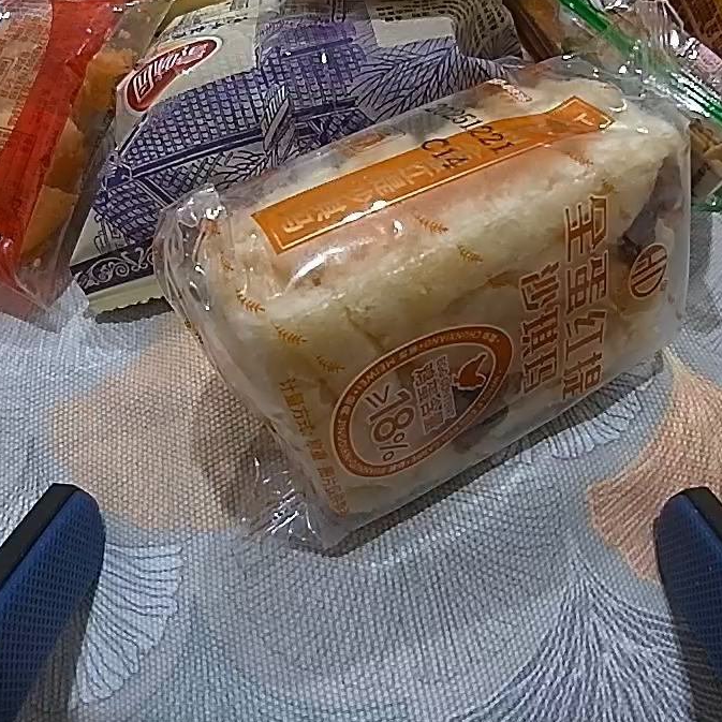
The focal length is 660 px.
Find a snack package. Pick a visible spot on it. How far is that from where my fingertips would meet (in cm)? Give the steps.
Where the fingertips would meet: at (373, 474), depth ≈ 13.1 cm
Snack package: at (408, 297), depth ≈ 8.4 cm
Ahead = object depth − fingertip depth = 8.4 − 13.1 = -4.7 cm
Right of the fingertips ≈ 0.5 cm
Down from the fingertips ≈ -3.5 cm
Distance = √(ahead² + right² + down²) = √((-4.7)² + 0.5² + (-3.5)²) = 5.9 cm
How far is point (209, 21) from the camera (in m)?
0.14
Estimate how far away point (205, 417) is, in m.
0.12
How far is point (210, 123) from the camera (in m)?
0.12
